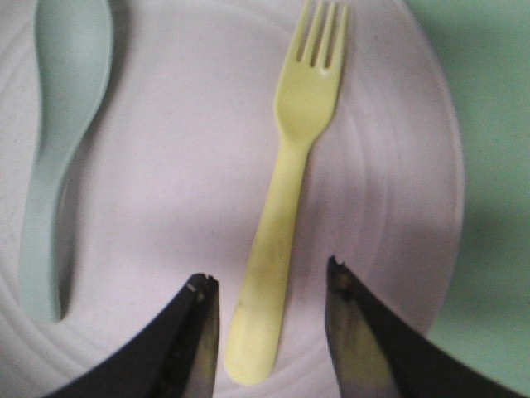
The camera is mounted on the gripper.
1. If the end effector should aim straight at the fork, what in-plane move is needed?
I'd say 1.6 centimetres to the right and 5.5 centimetres up.
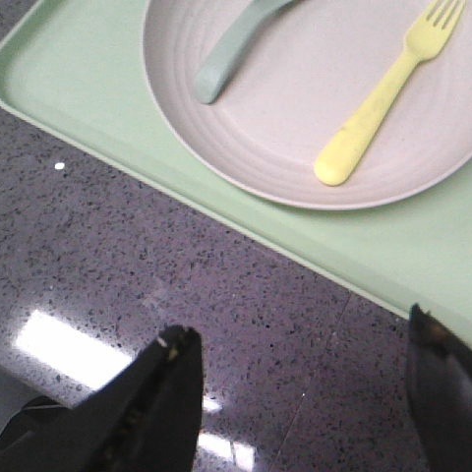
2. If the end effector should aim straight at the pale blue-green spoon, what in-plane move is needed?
I'd say 4.9 centimetres to the left and 5.8 centimetres up.
